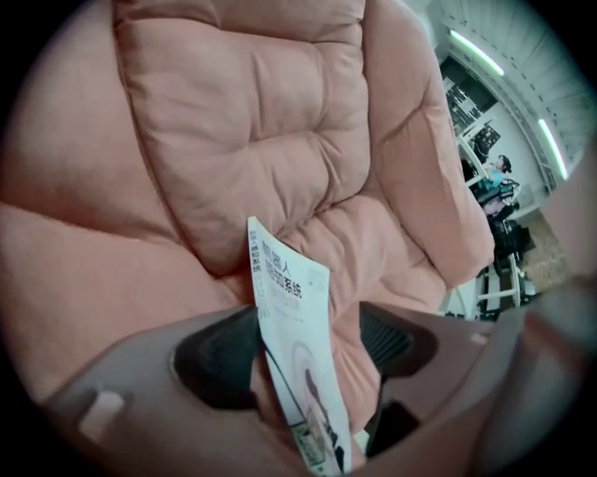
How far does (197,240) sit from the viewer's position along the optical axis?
132 millimetres

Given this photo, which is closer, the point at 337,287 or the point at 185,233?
the point at 185,233

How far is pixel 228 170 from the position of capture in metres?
0.13

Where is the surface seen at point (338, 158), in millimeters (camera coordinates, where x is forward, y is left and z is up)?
(218, -56, 134)

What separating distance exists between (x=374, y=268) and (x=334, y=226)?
12.0 cm

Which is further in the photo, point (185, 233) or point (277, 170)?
point (277, 170)

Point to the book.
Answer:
[289,306]

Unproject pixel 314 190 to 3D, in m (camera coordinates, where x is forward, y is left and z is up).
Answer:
(0.218, -0.016, 0.075)

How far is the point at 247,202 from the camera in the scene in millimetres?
154

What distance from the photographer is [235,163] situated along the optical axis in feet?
0.43

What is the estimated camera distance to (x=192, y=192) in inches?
4.27

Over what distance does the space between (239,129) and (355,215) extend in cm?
25.4

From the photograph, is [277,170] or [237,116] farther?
[277,170]

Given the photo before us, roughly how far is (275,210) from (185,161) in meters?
0.12

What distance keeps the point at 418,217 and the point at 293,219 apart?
266 millimetres

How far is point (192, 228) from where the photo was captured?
0.12m

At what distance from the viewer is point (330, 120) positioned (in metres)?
0.18

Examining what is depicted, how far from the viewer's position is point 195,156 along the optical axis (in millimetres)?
97
